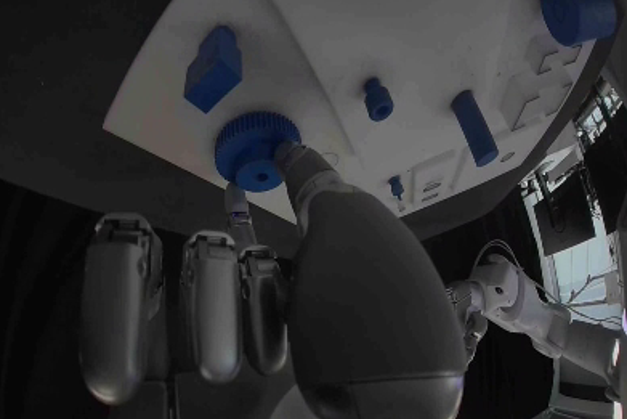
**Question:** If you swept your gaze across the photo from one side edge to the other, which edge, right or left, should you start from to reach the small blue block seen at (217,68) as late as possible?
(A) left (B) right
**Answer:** B

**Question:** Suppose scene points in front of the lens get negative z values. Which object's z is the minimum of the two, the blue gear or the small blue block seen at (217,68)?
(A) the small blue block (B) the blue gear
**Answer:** B

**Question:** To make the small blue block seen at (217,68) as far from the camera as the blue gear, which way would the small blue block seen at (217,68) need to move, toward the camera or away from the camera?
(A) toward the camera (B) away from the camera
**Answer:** B

